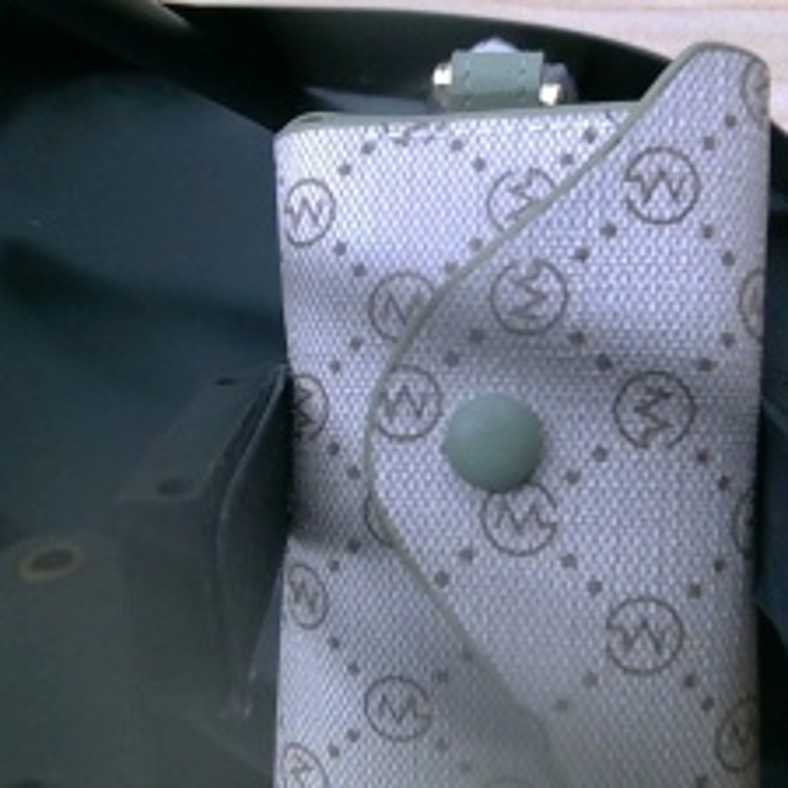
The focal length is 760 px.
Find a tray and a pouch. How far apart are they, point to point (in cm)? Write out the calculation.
Tray: pixel (8, 299), depth ≈ 21.8 cm
Pouch: pixel (527, 474), depth ≈ 8.1 cm
Offset across the image ≈ 13.6 cm
Depth offset = 21.8 - 8.1 = 13.7 cm
Straight-line distance = √(offset across the image² + depth offset²) = √(13.6² + 13.7²) = 19.3 cm
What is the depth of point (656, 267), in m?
0.078
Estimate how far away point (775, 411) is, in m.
0.084
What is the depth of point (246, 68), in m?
0.162
